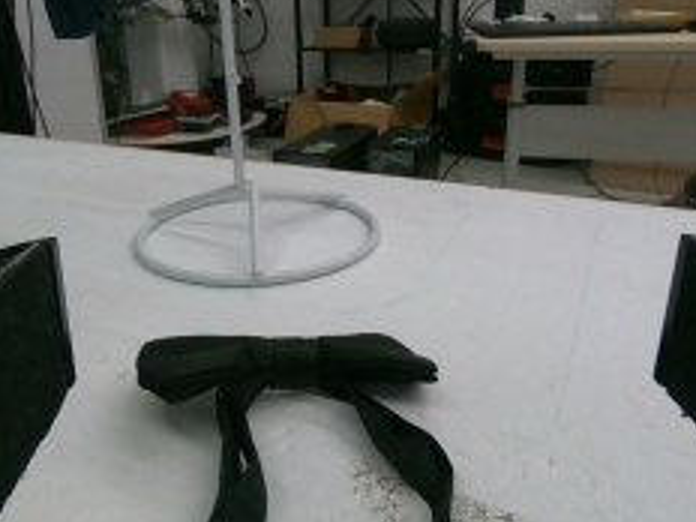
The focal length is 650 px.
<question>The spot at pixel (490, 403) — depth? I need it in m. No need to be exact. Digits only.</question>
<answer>0.22</answer>
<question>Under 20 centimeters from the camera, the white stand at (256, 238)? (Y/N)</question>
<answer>N</answer>
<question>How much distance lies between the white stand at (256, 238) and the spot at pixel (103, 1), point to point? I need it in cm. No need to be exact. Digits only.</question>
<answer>14</answer>
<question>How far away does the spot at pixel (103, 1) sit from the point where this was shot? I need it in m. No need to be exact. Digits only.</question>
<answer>0.30</answer>
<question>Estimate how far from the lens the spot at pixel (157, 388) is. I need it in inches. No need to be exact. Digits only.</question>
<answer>8</answer>
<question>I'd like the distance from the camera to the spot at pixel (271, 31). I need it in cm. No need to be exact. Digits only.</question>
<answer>339</answer>
